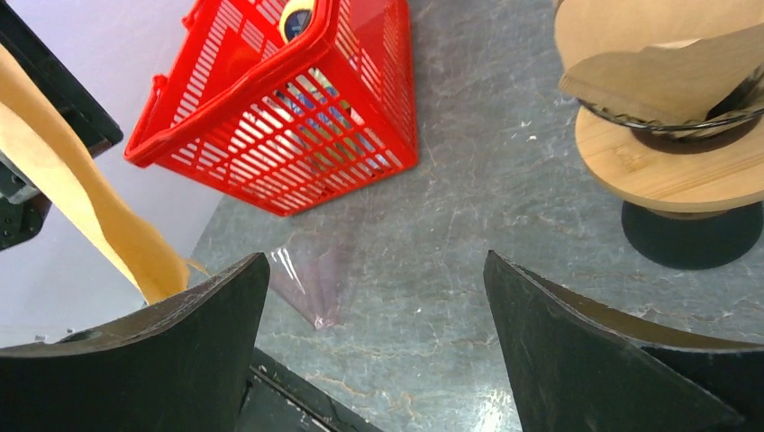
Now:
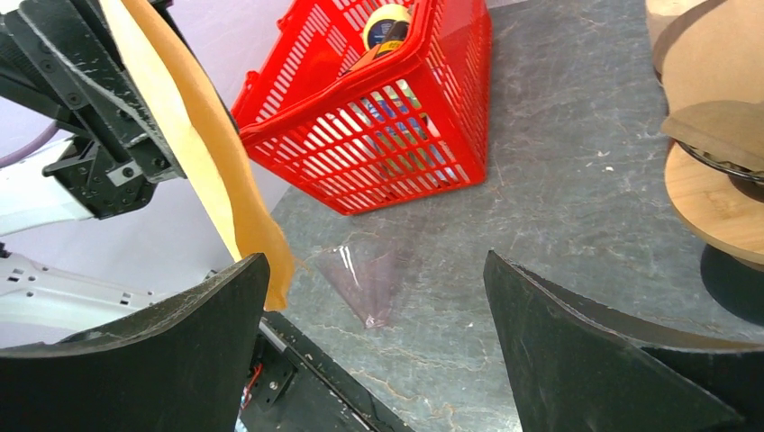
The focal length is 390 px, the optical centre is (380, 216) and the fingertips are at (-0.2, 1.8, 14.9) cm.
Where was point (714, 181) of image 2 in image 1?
[619, 136]
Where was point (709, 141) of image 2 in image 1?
[606, 96]
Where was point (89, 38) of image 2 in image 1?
out of view
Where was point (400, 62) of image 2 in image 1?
[307, 49]
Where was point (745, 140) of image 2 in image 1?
[638, 92]
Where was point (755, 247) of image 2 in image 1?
[660, 195]
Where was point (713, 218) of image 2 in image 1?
[622, 172]
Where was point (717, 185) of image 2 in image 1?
[622, 140]
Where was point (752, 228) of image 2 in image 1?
[655, 177]
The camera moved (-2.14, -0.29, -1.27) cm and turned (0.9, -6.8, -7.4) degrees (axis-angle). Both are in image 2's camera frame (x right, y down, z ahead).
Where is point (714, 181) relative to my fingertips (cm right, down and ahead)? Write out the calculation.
Match in image 1: (619, 136)
Lens distortion: small, but the shift is too small to rely on once the turn is undone
Depth ≈ 22.9 cm
Right of the camera ≈ 19.9 cm
Down from the camera ≈ -2.1 cm
Offset = (right, down, depth) − fingertips = (19.9, -2.1, 22.9) − (-0.2, 1.8, 14.9) = (20.1, -3.9, 8.0) cm
Between the fingers? no
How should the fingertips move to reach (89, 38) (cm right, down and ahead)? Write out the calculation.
Match in image 1: out of view, so can't triangulate
Depth ≈ 18.7 cm
Right of the camera ≈ -14.2 cm
Down from the camera ≈ -8.7 cm
Offset = (right, down, depth) − fingertips = (-14.2, -8.7, 18.7) − (-0.2, 1.8, 14.9) = (-14.0, -10.5, 3.8) cm
Between the fingers? no
